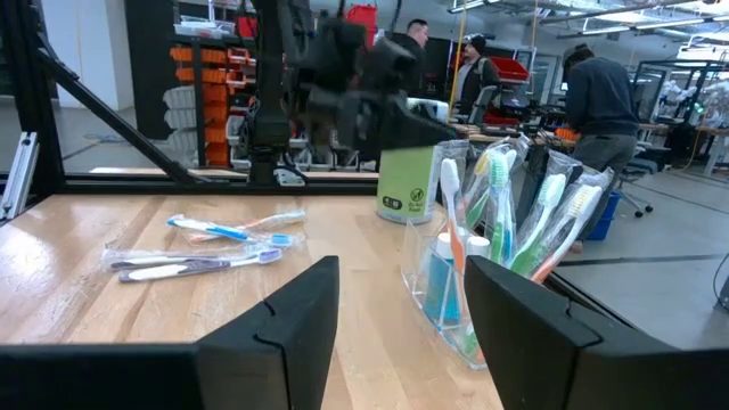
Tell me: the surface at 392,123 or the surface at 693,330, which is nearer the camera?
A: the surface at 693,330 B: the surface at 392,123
B
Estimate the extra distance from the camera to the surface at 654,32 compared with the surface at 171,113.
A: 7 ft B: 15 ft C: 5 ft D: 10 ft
A
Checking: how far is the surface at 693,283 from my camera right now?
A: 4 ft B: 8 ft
B
